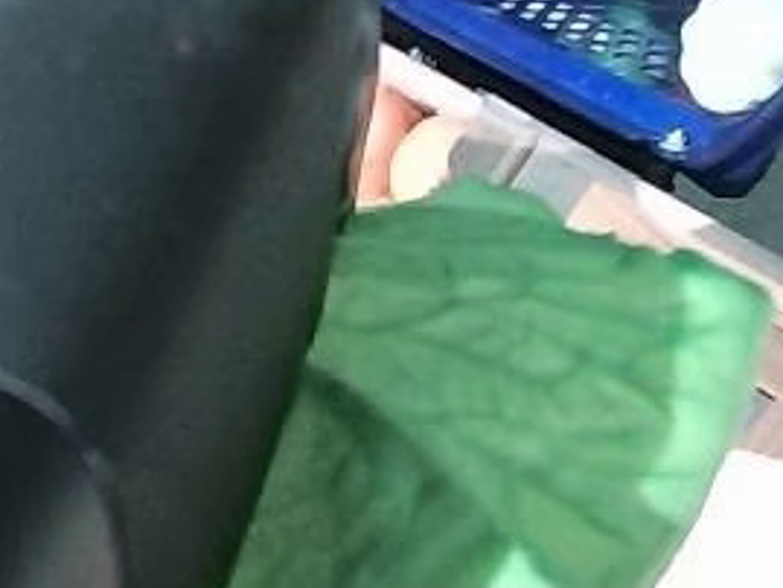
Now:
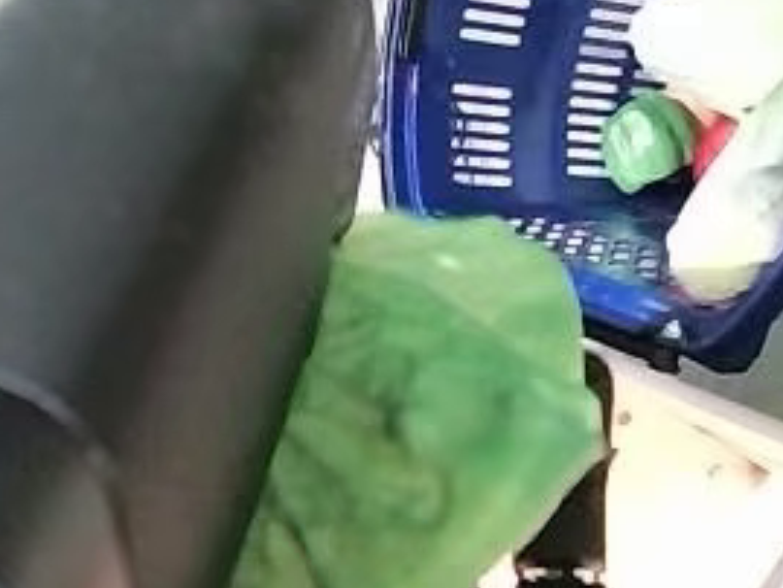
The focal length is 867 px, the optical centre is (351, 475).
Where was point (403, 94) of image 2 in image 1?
out of view
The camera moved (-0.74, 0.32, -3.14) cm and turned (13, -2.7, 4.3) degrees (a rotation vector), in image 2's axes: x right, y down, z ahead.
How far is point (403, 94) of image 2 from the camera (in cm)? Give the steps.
Match in image 1: out of view, so can't triangulate
Depth by eye ≈ 75.4 cm
